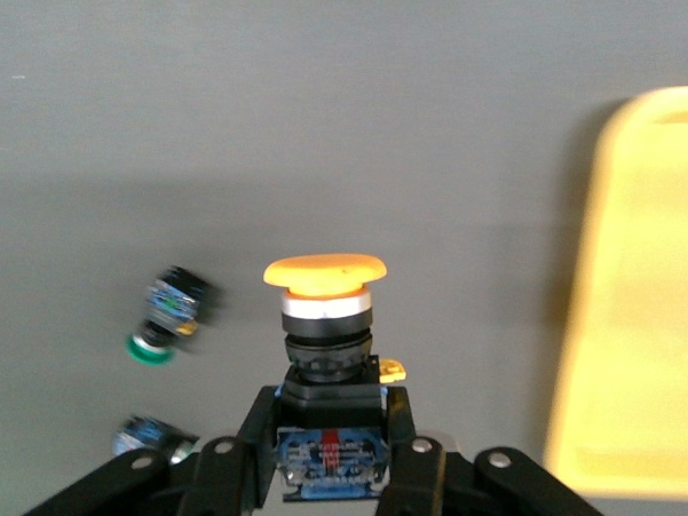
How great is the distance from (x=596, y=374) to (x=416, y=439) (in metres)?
0.32

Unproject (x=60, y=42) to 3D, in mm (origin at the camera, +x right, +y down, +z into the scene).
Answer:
(-198, -150, 312)

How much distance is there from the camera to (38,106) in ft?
1.09

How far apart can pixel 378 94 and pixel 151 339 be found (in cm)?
26.2

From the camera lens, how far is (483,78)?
0.962 ft

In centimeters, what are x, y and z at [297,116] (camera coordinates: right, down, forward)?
(-3.3, -10.1, 31.5)

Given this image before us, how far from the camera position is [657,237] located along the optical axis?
1.042 feet

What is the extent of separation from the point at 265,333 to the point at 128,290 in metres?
0.12

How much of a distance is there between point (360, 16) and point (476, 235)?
173mm

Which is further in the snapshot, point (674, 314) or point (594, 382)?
point (594, 382)

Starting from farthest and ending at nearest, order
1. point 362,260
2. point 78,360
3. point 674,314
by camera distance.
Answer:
point 78,360
point 674,314
point 362,260

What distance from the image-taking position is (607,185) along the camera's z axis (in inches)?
10.85

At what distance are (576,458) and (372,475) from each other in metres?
0.34

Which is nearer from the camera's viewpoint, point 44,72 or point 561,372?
point 44,72

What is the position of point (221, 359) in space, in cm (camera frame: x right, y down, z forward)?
(-11.1, 9.2, 40.3)

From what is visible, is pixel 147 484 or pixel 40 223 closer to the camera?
pixel 147 484

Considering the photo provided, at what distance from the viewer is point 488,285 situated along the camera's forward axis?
1.147 feet

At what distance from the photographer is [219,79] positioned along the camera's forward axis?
311 millimetres

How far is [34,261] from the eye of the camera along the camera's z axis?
1.254 feet

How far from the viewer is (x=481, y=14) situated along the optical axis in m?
0.28

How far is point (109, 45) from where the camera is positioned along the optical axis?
1.015 feet

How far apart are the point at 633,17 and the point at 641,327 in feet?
0.75

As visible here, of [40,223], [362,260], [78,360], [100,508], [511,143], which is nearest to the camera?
[100,508]
